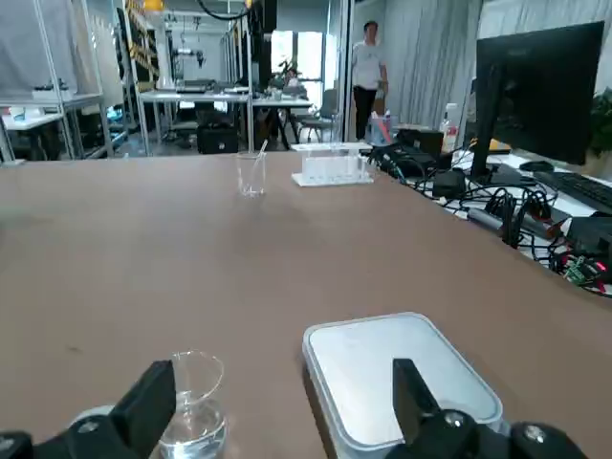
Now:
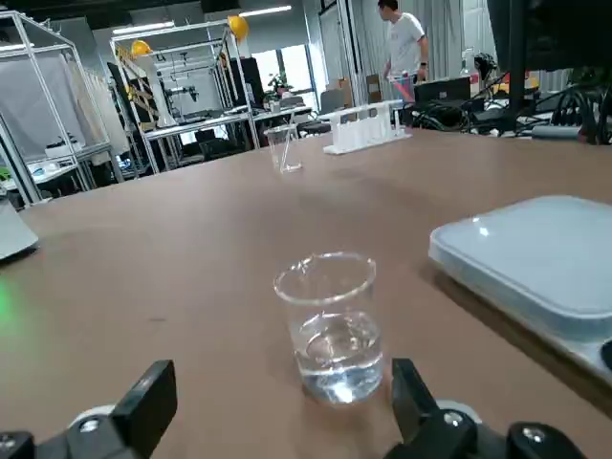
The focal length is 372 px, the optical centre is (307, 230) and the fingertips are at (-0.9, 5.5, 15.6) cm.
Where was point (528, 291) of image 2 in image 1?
[336, 412]
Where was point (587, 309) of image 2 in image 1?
[357, 441]
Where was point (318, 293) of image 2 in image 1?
[185, 385]
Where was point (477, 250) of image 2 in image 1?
[329, 360]
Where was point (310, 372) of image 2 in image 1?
[165, 444]
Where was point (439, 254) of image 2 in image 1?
[305, 352]
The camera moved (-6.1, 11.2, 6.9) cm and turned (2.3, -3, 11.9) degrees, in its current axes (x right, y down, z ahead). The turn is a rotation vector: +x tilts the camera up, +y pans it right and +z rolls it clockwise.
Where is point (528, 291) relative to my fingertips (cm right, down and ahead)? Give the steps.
In image 1: (336, 412)
Lens distortion: small
Without the rotation = (336, 412) rotated by (-2.3, 3, -11.9) degrees = (396, 420)
Disparity in x = 396 − 528 = -132 px
Pixels from centre = 396 − 307 = 89 px
Depth = (focal length × move right − pixels from centre × move ahead) ÷ disparity = (372 × (-6.1) − 89 × 6.9) ÷ (-132) = (-2269.2 − 614.1) ÷ (-132) = -2883.3 ÷ (-132) = 21.8 cm
Right of the camera ≈ 13.1 cm
Down from the camera ≈ 3.6 cm
Offset = (right, down, depth) − fingertips = (13.1, 3.6, 21.8) − (-0.9, 5.5, 15.6) = (14.0, -1.9, 6.2) cm
Is that point where the fingertips would close? no
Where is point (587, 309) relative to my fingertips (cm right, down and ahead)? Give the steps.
In image 1: (357, 441)
Lens distortion: small
Without the rotation = (357, 441) rotated by (-2.3, 3, -11.9) degrees = (424, 446)
Disparity in x = 424 − 587 = -163 px
Pixels from centre = 424 − 307 = 117 px
Depth = (focal length × move right − pixels from centre × move ahead) ÷ disparity = (372 × (-6.1) − 117 × 6.9) ÷ (-163) = (-2269.2 − 807.3) ÷ (-163) = -3076.5 ÷ (-163) = 18.9 cm
Right of the camera ≈ 14.4 cm
Down from the camera ≈ 4.0 cm
Offset = (right, down, depth) − fingertips = (14.4, 4.0, 18.9) − (-0.9, 5.5, 15.6) = (15.3, -1.5, 3.3) cm
Is that point where the fingertips would close? no
